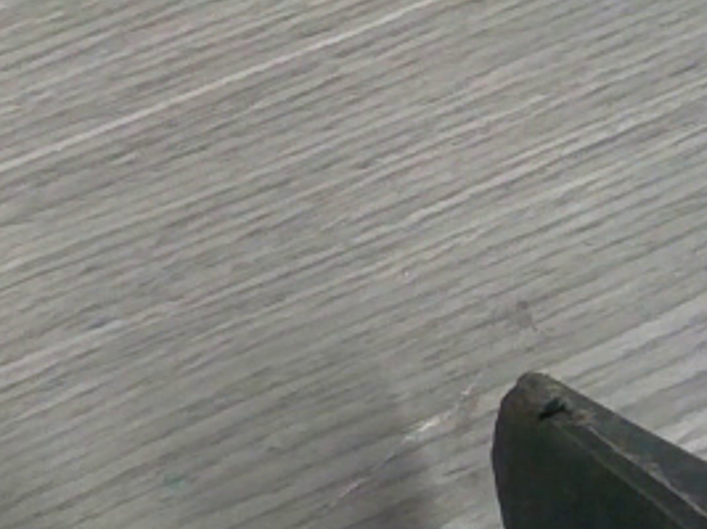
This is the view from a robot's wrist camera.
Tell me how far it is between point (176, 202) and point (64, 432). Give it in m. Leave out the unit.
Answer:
0.044
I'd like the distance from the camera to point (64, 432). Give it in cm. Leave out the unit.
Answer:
18.0
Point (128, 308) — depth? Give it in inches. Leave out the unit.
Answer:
7.4
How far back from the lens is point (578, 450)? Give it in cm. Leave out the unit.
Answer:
12.2
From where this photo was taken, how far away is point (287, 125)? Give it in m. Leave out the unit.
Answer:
0.205
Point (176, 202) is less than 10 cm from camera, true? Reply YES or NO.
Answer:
NO
